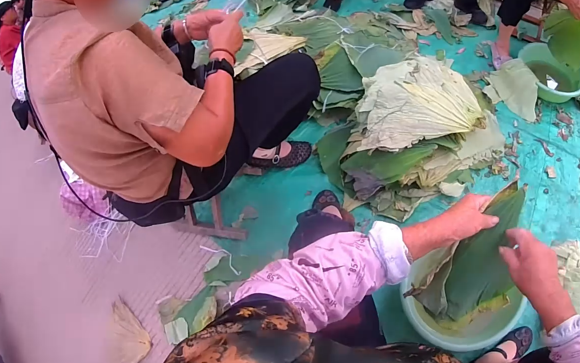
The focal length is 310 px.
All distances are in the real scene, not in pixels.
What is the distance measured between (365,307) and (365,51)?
3.417ft

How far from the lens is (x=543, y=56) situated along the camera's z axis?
0.894m

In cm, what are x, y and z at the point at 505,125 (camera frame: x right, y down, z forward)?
(77.8, -18.4, 90.9)

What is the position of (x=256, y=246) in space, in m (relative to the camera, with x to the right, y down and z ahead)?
(-0.110, 0.206, 0.965)

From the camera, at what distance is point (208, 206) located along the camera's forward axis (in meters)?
1.089

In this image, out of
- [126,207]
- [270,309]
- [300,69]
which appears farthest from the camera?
[300,69]

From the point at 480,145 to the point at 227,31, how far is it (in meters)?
0.853

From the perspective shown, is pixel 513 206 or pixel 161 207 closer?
pixel 513 206

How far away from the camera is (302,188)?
1.032 metres

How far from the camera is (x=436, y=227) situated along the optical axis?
1.256 feet

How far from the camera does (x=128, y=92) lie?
366mm

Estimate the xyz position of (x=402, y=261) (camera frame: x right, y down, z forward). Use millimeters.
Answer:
(144, 110, 381)

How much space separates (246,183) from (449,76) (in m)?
0.800

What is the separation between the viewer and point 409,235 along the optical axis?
39.0cm

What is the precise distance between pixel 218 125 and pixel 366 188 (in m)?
0.513

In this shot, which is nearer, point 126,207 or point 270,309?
point 270,309

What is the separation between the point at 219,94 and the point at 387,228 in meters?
0.383

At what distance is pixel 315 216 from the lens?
1.676ft

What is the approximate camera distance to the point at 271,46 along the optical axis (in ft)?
2.881

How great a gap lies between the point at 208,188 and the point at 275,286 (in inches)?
14.57

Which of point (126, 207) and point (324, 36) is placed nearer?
point (126, 207)

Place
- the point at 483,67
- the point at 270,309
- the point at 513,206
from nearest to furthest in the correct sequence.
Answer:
the point at 270,309, the point at 513,206, the point at 483,67

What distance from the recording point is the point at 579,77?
2.730 ft
